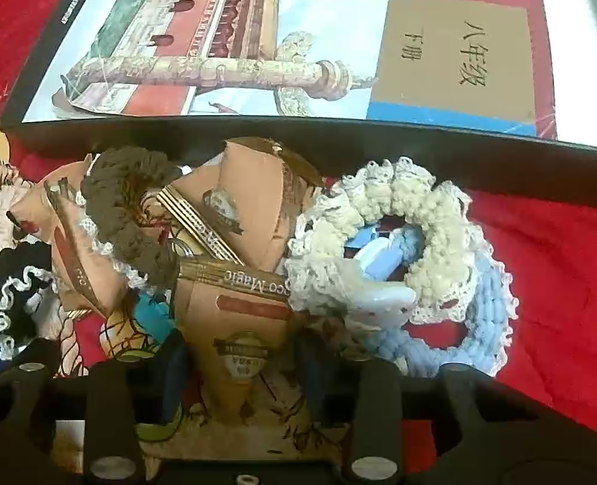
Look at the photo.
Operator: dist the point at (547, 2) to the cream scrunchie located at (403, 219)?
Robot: approx. 14.9 cm
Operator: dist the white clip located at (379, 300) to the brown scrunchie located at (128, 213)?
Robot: approx. 10.0 cm
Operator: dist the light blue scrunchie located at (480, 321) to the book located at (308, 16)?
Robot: approx. 16.7 cm
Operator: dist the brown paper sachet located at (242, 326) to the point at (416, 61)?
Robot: approx. 14.1 cm
